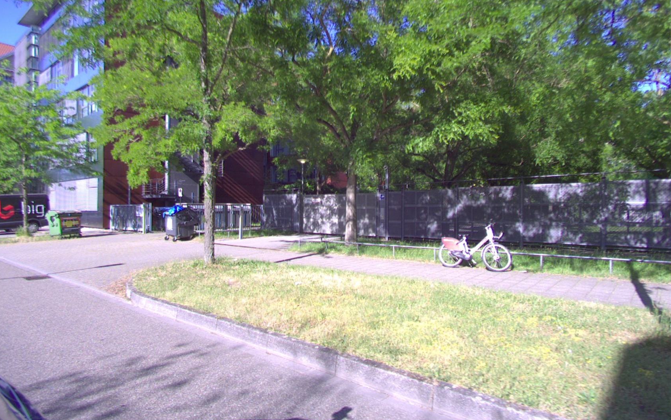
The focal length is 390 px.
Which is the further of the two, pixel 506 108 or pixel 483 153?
pixel 483 153

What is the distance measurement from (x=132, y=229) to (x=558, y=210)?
22.2 m

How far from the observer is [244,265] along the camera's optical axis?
9.71 metres

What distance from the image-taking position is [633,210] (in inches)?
492

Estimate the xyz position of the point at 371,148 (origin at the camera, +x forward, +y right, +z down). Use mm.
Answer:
(10943, 980, -1657)

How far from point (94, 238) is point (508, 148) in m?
20.2

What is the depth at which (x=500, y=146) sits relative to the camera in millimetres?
15927

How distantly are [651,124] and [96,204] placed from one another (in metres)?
29.3

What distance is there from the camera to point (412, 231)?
1748 centimetres

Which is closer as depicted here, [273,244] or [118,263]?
[118,263]

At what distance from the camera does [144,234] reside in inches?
874

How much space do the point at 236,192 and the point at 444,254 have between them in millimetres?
26319

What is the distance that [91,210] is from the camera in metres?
27.3

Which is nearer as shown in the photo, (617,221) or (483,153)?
(617,221)

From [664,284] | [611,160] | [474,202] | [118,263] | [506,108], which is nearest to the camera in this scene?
[664,284]

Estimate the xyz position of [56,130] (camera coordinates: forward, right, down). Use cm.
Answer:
(1857, -1322, -367)

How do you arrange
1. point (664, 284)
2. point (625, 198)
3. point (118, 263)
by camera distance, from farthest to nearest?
point (625, 198) > point (118, 263) > point (664, 284)

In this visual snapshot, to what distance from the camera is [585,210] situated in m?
13.3

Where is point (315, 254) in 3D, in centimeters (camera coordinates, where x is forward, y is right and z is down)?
(1274, -66, 138)

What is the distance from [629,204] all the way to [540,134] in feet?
13.6

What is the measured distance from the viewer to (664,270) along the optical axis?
7752mm

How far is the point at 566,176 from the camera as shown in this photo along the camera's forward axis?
22.1 metres

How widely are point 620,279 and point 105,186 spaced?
2763 cm
